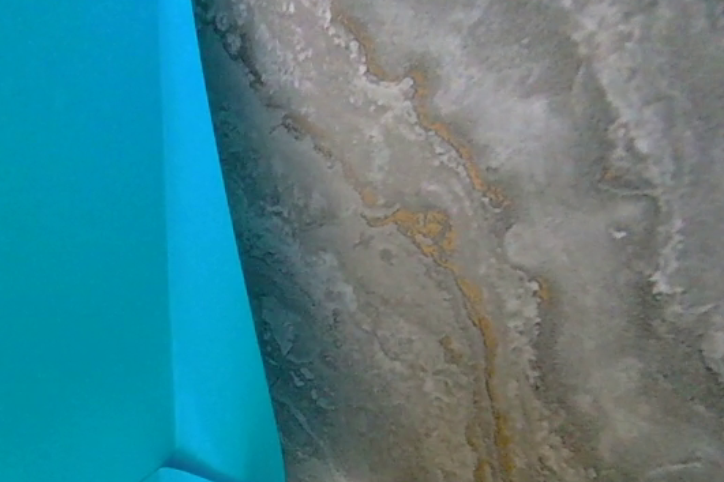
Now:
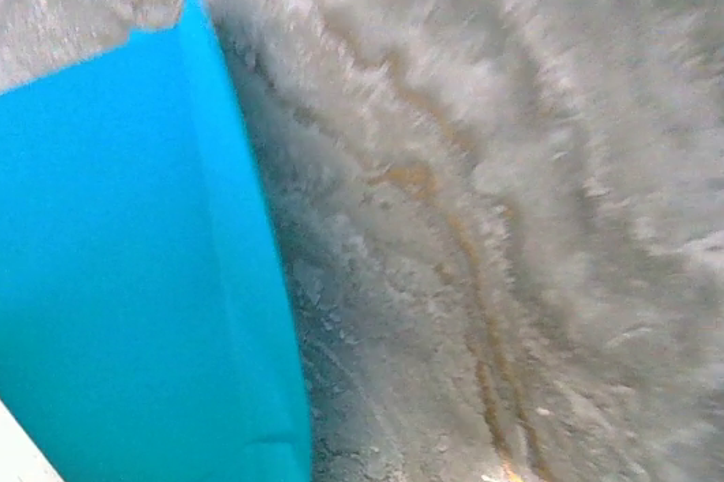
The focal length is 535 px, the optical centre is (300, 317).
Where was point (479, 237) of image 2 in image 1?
[501, 315]
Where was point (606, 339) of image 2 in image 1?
[645, 467]
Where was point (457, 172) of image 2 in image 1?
[485, 230]
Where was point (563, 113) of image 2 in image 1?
[636, 184]
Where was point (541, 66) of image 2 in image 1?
[618, 117]
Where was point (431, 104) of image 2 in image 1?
[463, 139]
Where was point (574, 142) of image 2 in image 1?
[644, 222]
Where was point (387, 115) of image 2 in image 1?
[403, 143]
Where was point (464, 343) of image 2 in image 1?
[464, 435]
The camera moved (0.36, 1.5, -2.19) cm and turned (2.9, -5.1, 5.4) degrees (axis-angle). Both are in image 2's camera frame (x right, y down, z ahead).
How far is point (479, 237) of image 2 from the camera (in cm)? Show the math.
In image 1: (501, 315)
Lens distortion: small
Corrected for the turn = (501, 315) rotated by (-2.9, 5.1, -5.4) degrees = (558, 321)
Disparity in y = 321 - 237 = 84 px
Pixels from centre = 321 - 317 = 4 px
Depth = (focal length · move down - pixels from centre · move ahead) / disparity = (535 · 1.5 - 4 · (-2.19)) / 84 = (802.5 - (-8.76)) / 84 = 811.26 / 84 = 9.7 cm
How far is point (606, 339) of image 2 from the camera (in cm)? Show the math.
In image 1: (645, 467)
Lens distortion: small
Corrected for the turn = (645, 467) rotated by (-2.9, 5.1, -5.4) degrees = (738, 469)
Disparity in x = 738 - 606 = 132 px
Pixels from centre = 738 - 300 = 438 px
Depth = (focal length · move right - pixels from centre · move ahead) / disparity = (535 · 0.36 - 438 · (-2.19)) / 132 = (192.6 - (-959.22)) / 132 = 1151.82 / 132 = 8.7 cm
